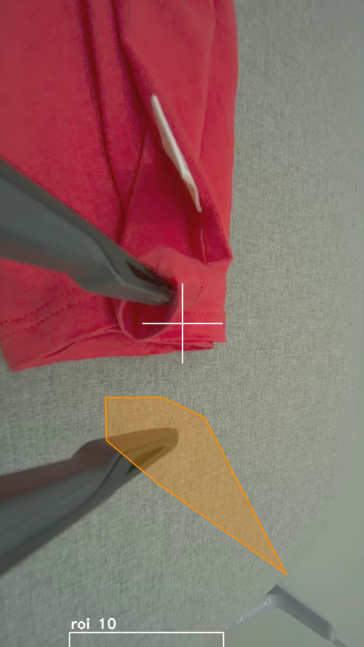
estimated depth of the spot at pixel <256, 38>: 7.6 inches
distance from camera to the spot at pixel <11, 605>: 4.8 inches
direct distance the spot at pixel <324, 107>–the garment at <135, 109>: 7.4 inches
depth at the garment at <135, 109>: 5.2 inches
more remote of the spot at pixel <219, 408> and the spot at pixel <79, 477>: the spot at pixel <219, 408>
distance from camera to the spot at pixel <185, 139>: 5.1 inches
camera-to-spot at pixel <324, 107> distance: 9.6 inches
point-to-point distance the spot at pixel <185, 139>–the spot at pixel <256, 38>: 4.8 inches
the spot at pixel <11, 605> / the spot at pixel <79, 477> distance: 4.4 inches
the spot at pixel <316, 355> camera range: 9.9 inches
